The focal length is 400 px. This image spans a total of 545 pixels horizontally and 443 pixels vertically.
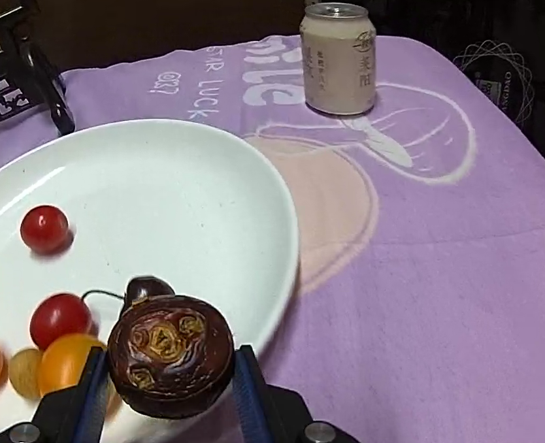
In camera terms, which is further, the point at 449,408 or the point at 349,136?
the point at 349,136

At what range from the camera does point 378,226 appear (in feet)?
0.788

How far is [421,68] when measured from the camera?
39.9 cm

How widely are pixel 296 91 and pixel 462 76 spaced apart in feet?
0.628

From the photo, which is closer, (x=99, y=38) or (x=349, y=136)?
(x=349, y=136)

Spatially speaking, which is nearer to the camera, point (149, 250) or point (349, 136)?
point (149, 250)

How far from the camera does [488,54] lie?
2.924 feet

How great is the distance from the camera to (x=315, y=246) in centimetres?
23.2

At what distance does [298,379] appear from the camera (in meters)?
0.175

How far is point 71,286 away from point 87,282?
0.011 m

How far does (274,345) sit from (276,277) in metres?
0.034

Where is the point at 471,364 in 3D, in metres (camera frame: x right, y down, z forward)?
(0.101, 0.065, 0.171)

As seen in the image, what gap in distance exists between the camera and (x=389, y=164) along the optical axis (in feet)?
0.930

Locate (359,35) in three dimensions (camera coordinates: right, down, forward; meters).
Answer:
(0.077, -0.147, 0.295)

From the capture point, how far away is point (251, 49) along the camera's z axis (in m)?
0.468

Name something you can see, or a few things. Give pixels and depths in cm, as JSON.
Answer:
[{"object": "can", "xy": [338, 58], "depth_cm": 30.4}, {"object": "white plate", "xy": [213, 195], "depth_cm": 25.9}]

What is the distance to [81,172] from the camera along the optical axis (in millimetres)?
283

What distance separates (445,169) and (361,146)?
6.8 cm
